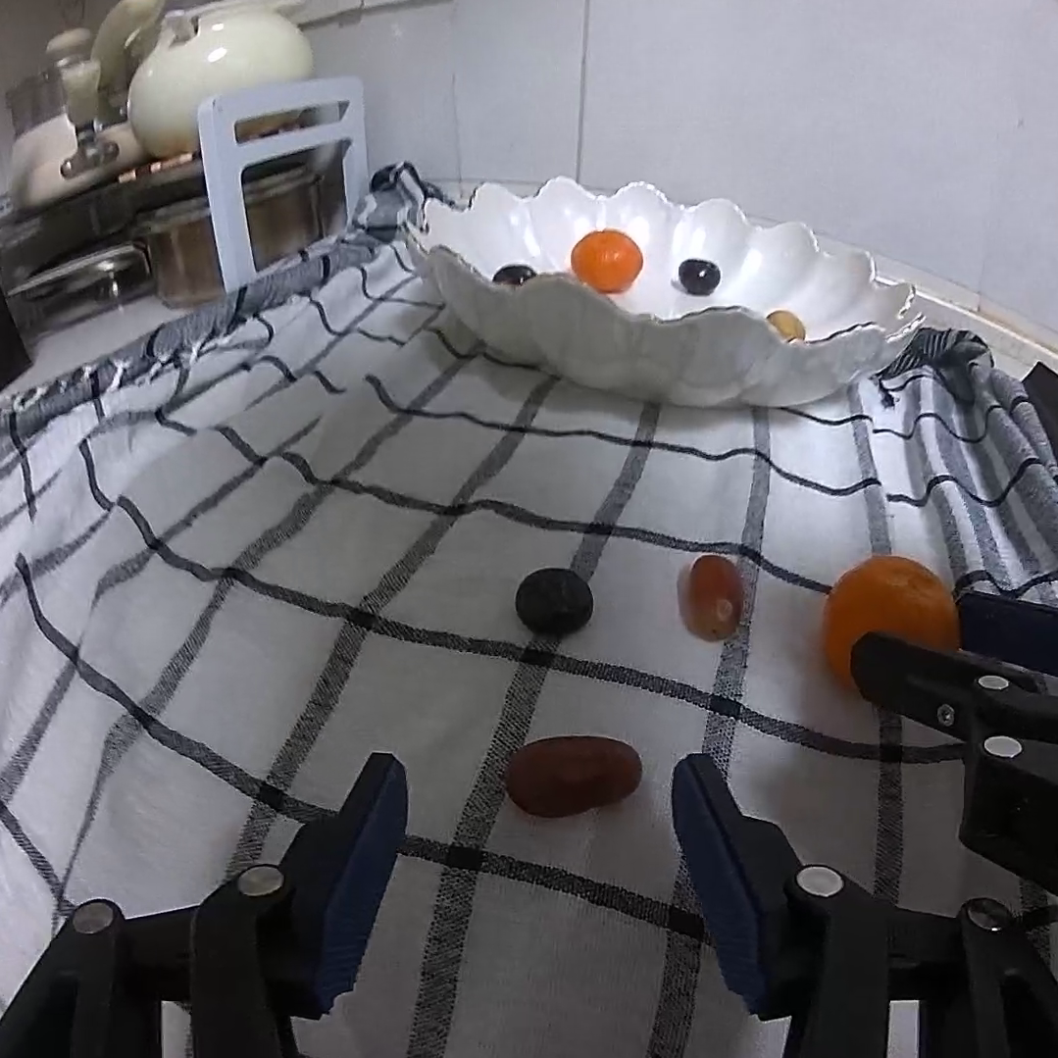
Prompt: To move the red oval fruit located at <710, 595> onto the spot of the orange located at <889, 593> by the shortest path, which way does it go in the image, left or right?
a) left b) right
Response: b

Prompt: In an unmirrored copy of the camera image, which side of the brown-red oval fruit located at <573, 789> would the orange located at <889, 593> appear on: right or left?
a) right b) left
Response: a

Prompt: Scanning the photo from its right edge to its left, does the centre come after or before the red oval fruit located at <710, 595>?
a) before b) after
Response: b

